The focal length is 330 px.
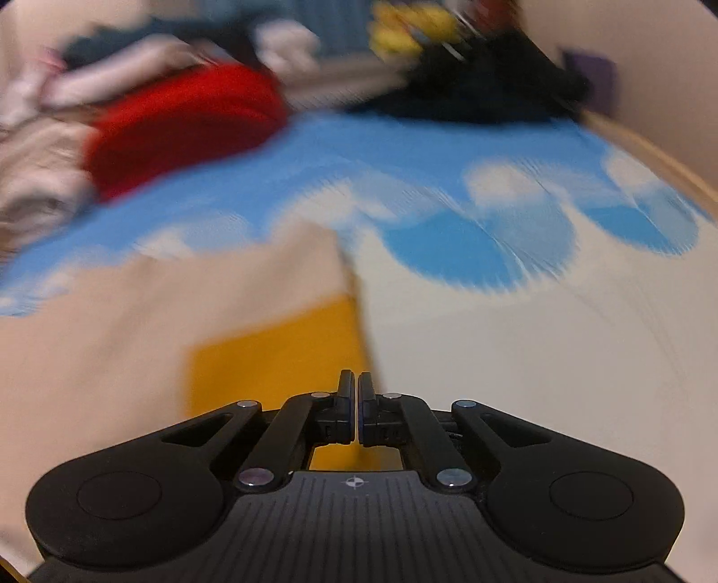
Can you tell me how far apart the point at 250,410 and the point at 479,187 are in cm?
48.4

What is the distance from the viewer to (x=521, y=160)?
529mm

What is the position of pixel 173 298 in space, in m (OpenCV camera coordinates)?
(-0.173, -0.003, 0.283)

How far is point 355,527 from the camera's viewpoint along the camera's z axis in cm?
4.5

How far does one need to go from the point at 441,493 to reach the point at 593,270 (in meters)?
0.365

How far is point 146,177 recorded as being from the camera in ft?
2.470

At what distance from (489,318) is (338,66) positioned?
3.936 ft

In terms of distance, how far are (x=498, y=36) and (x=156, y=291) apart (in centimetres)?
96.2

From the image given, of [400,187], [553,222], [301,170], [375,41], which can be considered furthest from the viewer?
[375,41]

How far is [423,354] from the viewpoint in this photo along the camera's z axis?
0.276m

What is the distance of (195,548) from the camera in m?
0.036

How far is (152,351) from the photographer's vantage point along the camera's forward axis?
23.6cm

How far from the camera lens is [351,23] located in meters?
1.389

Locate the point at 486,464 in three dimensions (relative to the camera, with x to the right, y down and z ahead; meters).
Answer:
(0.029, 0.036, 0.064)

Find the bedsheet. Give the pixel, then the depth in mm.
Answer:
(538, 340), 263 mm

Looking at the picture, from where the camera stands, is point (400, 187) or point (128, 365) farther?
point (400, 187)

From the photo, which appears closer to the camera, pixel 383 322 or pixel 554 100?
pixel 383 322

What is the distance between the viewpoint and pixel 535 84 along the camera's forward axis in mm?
629
